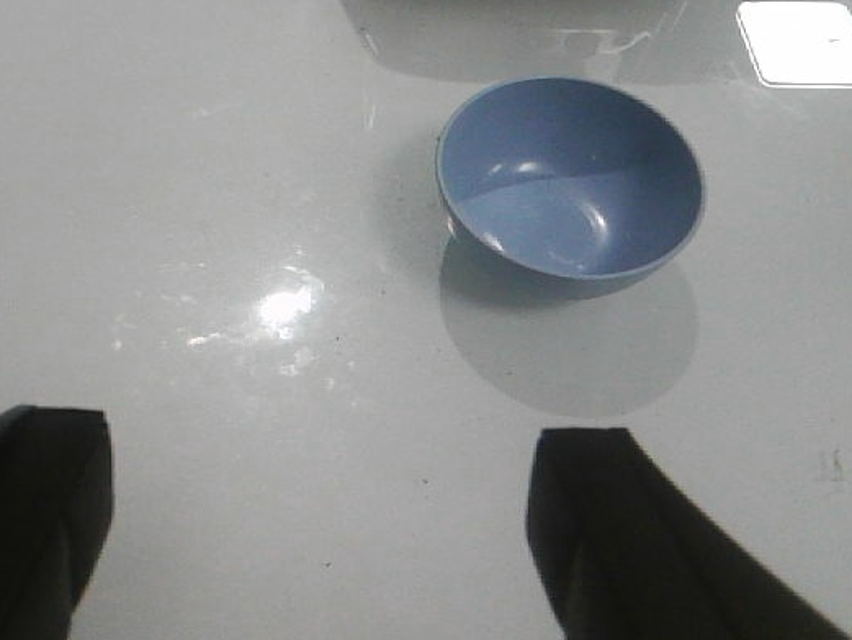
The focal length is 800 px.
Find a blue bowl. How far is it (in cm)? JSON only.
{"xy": [568, 180], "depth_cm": 46.5}
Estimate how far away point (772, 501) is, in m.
0.372
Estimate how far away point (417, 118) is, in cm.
50.1
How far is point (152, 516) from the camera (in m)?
0.367
